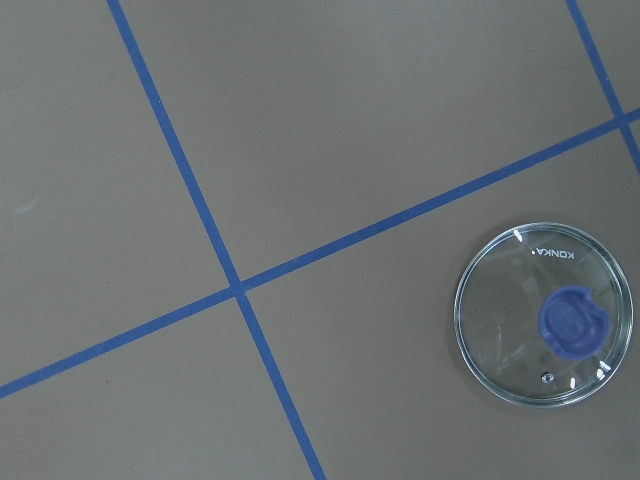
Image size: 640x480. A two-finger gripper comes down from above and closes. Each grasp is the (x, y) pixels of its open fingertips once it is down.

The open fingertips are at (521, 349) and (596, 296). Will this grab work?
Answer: Yes

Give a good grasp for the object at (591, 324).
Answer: [[542, 362], [565, 272]]

